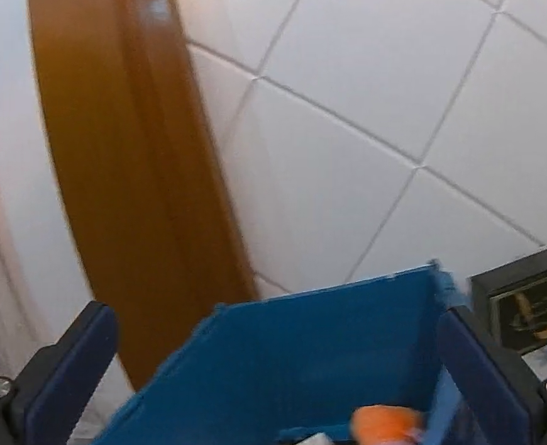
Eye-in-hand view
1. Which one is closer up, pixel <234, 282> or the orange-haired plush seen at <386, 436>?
orange-haired plush seen at <386, 436>
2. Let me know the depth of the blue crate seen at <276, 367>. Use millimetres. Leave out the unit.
703
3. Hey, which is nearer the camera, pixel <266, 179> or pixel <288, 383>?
pixel <288, 383>
